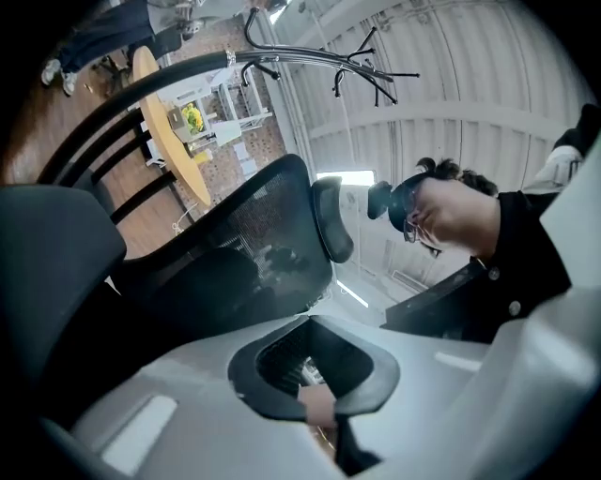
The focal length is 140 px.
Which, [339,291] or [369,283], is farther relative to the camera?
[339,291]

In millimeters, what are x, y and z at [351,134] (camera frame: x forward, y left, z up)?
(1668, -681, 1513)

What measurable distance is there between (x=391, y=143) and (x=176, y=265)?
2110 mm

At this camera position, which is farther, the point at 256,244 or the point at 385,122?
the point at 385,122

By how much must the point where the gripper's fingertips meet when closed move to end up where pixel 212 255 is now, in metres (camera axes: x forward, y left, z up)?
(0.136, 0.183, 0.026)

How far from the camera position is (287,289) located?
42.8 centimetres

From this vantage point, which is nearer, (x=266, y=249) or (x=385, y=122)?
(x=266, y=249)

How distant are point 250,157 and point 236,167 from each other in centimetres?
27.7

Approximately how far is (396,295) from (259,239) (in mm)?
2765

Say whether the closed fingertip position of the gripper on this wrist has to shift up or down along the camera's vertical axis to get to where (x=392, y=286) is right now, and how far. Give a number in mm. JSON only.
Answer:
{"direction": "down", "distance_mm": 747}

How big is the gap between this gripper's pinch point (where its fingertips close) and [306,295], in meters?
0.408

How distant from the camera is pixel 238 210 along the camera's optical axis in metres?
0.265

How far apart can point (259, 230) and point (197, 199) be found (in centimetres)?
38.8

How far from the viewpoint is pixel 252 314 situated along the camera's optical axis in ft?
1.147

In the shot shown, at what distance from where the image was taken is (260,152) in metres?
2.072

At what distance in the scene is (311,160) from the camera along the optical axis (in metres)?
2.228

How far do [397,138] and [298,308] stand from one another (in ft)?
6.487

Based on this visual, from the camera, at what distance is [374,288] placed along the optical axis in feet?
8.718

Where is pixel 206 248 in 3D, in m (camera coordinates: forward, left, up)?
(0.234, 0.181, -0.014)

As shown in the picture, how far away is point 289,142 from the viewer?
219.3 centimetres

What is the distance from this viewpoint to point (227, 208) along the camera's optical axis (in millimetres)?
247

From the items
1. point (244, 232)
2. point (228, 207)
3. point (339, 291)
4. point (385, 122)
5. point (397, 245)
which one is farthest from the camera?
point (339, 291)

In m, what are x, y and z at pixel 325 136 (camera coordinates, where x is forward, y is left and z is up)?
(1.893, -0.341, 1.632)

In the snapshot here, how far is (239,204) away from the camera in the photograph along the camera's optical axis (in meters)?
0.265

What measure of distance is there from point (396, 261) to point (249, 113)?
342.1cm

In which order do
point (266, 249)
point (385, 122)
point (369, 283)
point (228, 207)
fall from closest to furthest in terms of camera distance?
1. point (228, 207)
2. point (266, 249)
3. point (385, 122)
4. point (369, 283)

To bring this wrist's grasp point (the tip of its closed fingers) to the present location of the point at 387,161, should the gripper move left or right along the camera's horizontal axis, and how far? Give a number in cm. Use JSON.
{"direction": "right", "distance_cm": 106.2}
